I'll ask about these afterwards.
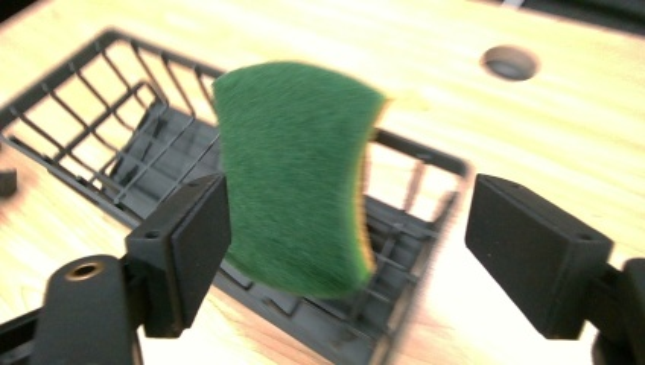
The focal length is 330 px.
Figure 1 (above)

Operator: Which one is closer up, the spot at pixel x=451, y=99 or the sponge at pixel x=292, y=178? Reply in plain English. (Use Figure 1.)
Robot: The nearer one is the sponge at pixel x=292, y=178.
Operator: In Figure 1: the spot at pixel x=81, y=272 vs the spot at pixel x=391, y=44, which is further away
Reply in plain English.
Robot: That's the spot at pixel x=391, y=44.
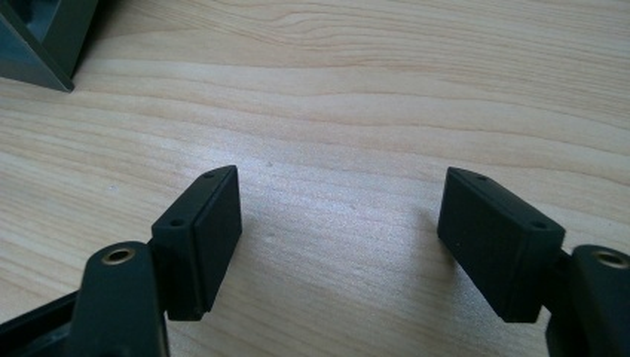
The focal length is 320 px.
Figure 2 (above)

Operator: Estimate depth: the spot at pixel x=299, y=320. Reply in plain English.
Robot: I'd say 9.5 centimetres.
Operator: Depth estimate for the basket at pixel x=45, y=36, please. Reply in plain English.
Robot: Estimated at 12.0 centimetres.
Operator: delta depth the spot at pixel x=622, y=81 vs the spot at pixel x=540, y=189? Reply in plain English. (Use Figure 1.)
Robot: About 4.6 centimetres further away.
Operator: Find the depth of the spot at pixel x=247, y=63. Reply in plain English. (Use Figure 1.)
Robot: Roughly 32.8 centimetres from the viewpoint.
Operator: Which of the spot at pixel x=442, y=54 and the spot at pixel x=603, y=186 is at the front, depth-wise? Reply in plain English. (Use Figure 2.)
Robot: That's the spot at pixel x=603, y=186.
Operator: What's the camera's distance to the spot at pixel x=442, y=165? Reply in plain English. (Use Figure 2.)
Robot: Roughly 12.0 centimetres from the viewpoint.
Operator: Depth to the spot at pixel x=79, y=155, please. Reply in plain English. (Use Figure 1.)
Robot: Its depth is about 28.8 centimetres.
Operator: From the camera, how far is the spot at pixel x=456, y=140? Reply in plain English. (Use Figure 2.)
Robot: Its depth is about 12.5 centimetres.
